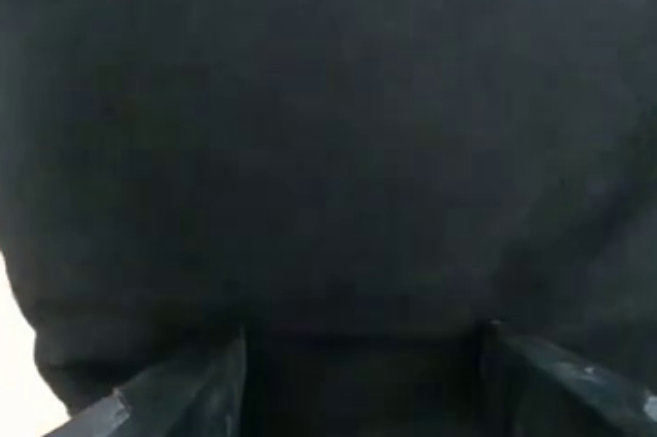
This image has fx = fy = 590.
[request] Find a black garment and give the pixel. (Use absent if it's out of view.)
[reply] [444, 133]
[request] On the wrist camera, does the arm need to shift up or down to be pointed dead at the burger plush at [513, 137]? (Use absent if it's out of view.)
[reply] absent
